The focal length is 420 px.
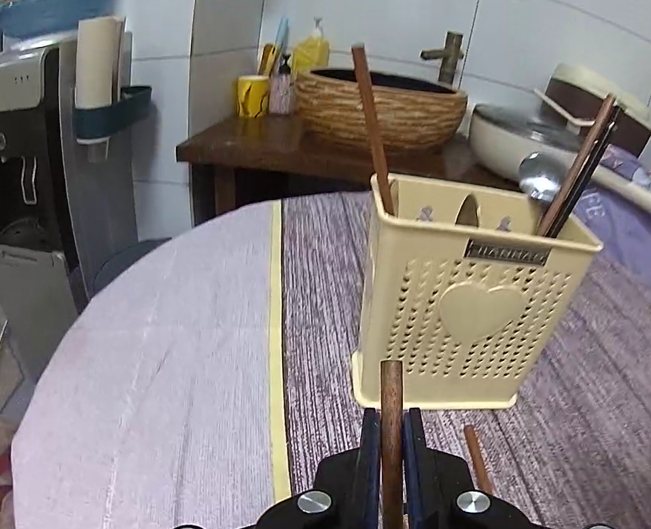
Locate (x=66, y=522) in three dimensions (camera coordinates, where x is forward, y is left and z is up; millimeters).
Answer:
(192, 175, -153)

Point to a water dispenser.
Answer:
(16, 180)

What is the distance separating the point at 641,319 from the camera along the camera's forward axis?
1.373 feet

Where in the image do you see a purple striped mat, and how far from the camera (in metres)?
(594, 418), 0.287 metres

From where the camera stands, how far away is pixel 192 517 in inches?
8.35

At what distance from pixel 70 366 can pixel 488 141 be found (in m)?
0.789

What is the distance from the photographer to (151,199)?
980 millimetres

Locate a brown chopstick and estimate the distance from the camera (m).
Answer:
[391,520], 0.105 m

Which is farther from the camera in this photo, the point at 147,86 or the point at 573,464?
the point at 147,86

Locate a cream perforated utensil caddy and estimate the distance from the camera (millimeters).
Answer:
(478, 309), 243 millimeters

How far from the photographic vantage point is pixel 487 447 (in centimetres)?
26.7

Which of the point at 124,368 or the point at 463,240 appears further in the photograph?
the point at 124,368

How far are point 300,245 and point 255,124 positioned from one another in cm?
62.0

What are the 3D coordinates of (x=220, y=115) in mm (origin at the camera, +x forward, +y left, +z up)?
(1006, 276, 383)

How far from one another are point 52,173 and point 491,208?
76.5 cm

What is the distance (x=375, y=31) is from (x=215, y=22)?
1.492 feet

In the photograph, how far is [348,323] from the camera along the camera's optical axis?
379mm

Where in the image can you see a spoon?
(539, 177)

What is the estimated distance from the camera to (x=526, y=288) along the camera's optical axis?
0.236 metres

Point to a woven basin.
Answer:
[383, 109]

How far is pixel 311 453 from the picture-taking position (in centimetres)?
26.1

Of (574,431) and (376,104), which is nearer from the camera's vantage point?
(574,431)

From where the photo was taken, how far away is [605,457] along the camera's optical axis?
0.825ft
